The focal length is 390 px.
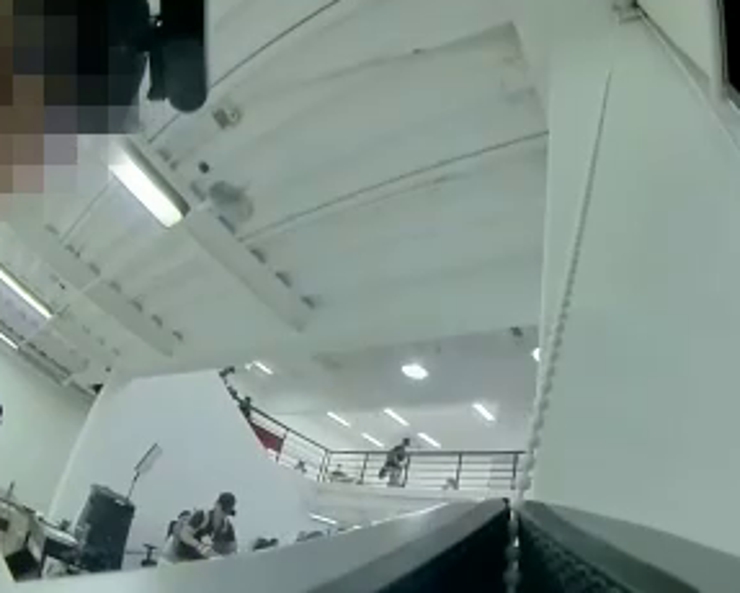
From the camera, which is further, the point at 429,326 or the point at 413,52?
the point at 429,326

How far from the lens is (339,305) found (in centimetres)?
240.6

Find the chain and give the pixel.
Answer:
(514, 578)

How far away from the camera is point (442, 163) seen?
149.8 cm

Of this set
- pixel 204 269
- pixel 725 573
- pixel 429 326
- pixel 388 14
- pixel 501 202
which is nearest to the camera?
pixel 725 573

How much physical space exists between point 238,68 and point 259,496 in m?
4.95

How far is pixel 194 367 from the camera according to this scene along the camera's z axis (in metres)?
3.31

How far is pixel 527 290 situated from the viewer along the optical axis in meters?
1.68

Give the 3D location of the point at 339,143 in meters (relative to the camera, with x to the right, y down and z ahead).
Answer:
(-0.145, -0.613, 1.598)

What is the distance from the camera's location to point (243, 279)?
2273mm

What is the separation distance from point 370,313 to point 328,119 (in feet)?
3.44

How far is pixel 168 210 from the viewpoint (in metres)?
1.74

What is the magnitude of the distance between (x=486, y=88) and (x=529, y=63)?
22.7 centimetres

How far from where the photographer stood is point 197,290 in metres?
2.82

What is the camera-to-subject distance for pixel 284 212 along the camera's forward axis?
2.00 m

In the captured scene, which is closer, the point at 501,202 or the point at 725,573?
the point at 725,573

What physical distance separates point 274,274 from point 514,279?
1.39m

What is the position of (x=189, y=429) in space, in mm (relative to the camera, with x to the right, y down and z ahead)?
(-2158, 1468, 4565)
